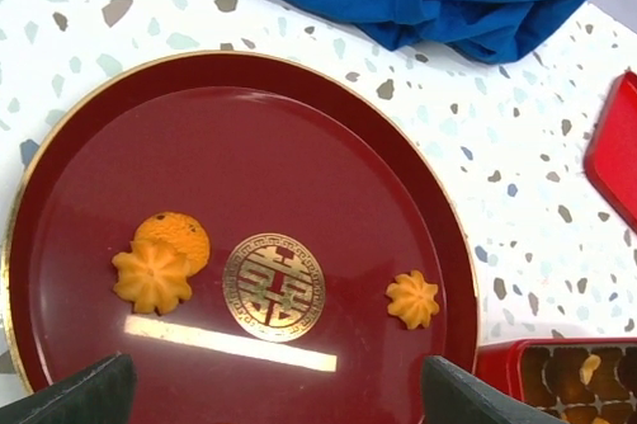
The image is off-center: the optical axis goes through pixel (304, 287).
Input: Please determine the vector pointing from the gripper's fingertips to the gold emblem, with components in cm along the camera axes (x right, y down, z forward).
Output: (-1.0, -2.3, 16.8)
